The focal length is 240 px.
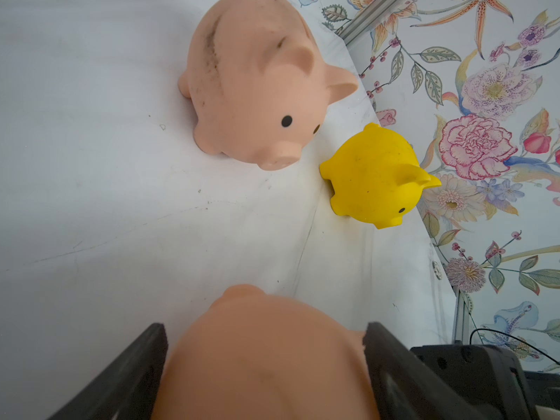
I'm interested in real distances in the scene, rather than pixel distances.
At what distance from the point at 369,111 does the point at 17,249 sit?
0.663 m

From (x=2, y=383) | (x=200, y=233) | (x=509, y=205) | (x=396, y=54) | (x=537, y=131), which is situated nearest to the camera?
(x=2, y=383)

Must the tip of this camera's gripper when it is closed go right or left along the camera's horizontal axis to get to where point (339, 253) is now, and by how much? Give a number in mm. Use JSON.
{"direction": "right", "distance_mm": 77}

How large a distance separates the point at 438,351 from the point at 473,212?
60.9 cm

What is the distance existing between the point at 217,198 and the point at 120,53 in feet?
0.394

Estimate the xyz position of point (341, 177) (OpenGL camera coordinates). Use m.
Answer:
(0.074, 0.037, -0.296)

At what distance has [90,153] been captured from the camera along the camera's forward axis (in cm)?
12.9

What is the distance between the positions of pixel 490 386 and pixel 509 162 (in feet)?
2.085

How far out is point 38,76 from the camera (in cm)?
12.1

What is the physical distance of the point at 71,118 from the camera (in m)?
0.127

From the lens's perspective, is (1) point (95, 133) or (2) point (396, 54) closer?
(1) point (95, 133)

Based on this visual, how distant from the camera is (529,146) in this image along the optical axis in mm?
549

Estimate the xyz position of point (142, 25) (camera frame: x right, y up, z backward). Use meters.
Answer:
(-0.113, 0.142, -0.183)

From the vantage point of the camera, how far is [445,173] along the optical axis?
645 mm

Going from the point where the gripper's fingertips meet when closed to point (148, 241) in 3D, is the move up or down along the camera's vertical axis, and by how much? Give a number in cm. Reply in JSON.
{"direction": "up", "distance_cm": 3.1}

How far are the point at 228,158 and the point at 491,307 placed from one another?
0.790 metres

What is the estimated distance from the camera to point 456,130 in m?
0.614

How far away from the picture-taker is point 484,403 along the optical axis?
0.130 meters

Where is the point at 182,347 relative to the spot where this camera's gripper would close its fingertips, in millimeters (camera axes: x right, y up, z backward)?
(-33, -2, 6)

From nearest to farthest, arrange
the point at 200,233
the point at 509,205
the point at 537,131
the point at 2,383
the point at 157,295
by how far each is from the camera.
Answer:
the point at 2,383, the point at 157,295, the point at 200,233, the point at 537,131, the point at 509,205

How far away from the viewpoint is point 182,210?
0.527 feet

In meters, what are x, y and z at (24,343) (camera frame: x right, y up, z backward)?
(-0.107, -0.052, -0.093)

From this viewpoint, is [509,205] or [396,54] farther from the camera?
[396,54]

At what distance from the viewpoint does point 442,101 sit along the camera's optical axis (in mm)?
618

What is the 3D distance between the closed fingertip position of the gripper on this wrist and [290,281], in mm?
121

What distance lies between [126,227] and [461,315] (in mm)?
757
